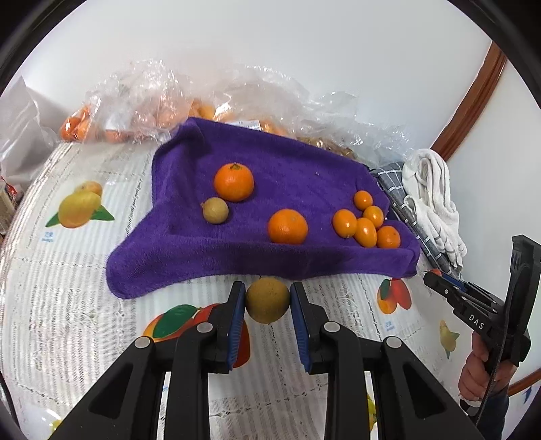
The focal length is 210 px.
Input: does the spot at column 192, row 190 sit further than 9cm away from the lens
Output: yes
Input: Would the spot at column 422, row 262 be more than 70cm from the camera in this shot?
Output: no
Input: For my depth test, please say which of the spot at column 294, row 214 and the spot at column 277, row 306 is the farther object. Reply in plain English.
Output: Out of the spot at column 294, row 214 and the spot at column 277, row 306, the one further from the camera is the spot at column 294, row 214.
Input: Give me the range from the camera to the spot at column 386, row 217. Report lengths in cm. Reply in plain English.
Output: From the lens, the spot at column 386, row 217 is about 31.5cm away.
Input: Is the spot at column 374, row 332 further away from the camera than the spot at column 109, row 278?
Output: yes
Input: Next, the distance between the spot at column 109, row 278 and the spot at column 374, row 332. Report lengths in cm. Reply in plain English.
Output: The actual distance between the spot at column 109, row 278 and the spot at column 374, row 332 is close to 25.8cm.
